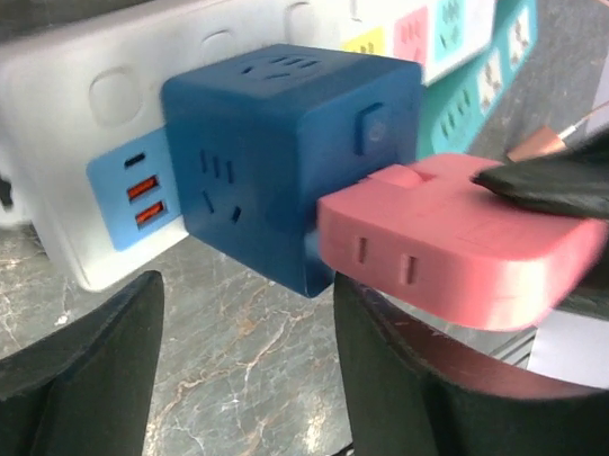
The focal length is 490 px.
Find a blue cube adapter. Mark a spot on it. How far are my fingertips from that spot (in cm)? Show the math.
Where the fingertips would meet: at (246, 282), depth ≈ 14.9 cm
Blue cube adapter: at (276, 153), depth ≈ 12.4 cm
Ahead = object depth − fingertip depth = 12.4 − 14.9 = -2.5 cm
Right of the fingertips ≈ 0.8 cm
Down from the fingertips ≈ -3.6 cm
Straight-line distance = √(ahead² + right² + down²) = √((-2.5)² + 0.8² + (-3.6)²) = 4.5 cm
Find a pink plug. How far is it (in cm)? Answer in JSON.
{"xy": [454, 247], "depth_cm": 9.7}
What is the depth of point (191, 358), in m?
0.24
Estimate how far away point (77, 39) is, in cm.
13.4
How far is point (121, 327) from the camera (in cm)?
9.9
